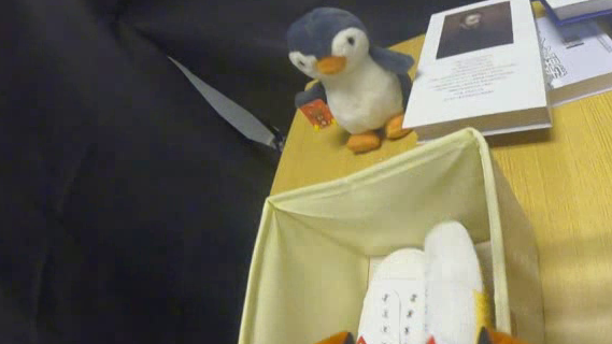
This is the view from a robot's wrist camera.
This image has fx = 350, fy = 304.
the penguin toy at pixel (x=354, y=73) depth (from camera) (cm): 45.3
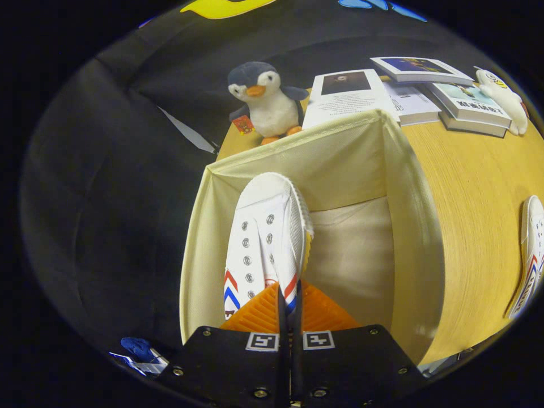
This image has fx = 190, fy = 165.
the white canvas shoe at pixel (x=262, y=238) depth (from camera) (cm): 14.7
